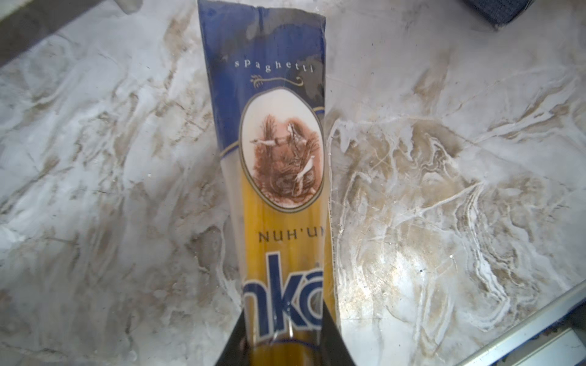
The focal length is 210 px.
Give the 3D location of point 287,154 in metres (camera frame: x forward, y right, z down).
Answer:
(0.085, -0.001, -0.014)

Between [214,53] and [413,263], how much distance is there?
0.20 meters

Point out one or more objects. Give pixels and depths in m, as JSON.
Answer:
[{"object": "ankara bag", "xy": [278, 127], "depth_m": 0.088}]

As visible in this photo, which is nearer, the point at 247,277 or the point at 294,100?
the point at 247,277

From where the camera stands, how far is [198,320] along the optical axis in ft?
0.59

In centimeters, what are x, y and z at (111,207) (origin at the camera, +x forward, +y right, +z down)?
(19.9, -17.2, 1.3)

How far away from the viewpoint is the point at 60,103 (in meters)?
0.22

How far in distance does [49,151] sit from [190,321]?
8.58 inches

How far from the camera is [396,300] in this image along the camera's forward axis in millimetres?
170

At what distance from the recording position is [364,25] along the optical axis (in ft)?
0.66

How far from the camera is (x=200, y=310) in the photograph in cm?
18.1

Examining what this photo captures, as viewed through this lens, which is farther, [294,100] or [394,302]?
[394,302]

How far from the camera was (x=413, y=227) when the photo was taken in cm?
17.6

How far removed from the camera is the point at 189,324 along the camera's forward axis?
0.18 m

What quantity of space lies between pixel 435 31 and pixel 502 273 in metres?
0.21

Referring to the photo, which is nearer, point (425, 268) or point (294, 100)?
point (294, 100)

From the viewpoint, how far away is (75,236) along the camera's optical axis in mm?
198

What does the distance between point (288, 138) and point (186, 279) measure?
0.540 ft
